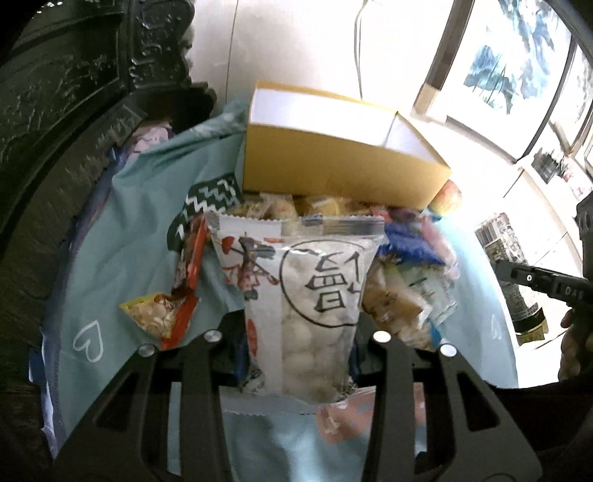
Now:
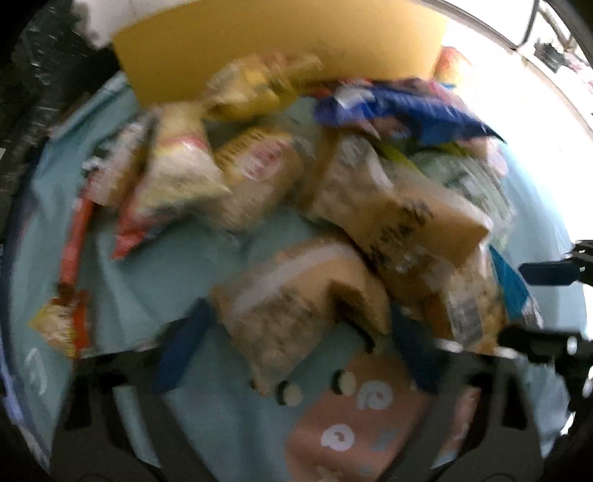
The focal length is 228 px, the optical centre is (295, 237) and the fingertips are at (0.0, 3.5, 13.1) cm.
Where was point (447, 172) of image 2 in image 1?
[416, 274]
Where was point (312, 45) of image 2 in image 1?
[363, 181]
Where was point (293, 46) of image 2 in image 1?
[351, 179]
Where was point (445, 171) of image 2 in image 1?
[416, 273]
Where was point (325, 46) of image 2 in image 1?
[370, 183]
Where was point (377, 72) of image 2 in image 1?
[394, 200]
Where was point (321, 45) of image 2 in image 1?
[368, 181]
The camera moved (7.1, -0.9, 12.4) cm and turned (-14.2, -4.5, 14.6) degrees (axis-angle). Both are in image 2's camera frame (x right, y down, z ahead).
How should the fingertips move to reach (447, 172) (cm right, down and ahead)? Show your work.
Same point in image 1: (416, 274)
Lens distortion: too large to triangulate
Depth ≈ 13.9 cm
Right of the camera ≈ 11.4 cm
Down from the camera ≈ -4.9 cm
From the fingertips = (right, down, depth) - fingertips = (11.4, -4.9, 13.9) - (0.0, 3.5, 13.1) = (11.4, -8.4, 0.8) cm
Between the fingers? no
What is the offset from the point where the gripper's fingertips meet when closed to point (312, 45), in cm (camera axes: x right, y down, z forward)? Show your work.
Same point in image 1: (363, 181)
Lens distortion: large, but it mostly cancels out here
Without the rotation = (363, 181) rotated by (14.2, 4.5, -14.6) degrees = (365, 93)
Shift in x = 365 - 312 = 53 px
Pixels from centre = 365 - 295 = 70 px
Depth = (focal length × move right - pixels from centre × move ahead) / shift = (228 × 7.1 - 70 × 12.4) / 53 = (1618.8 - 868) / 53 = 750.8 / 53 = 14.2 cm
Right of the camera ≈ 1.4 cm
Down from the camera ≈ -16.3 cm
From the fingertips = (right, down, depth) - fingertips = (1.4, -16.3, 14.2) - (0.0, 3.5, 13.1) = (1.4, -19.8, 1.1) cm
Between the fingers? no
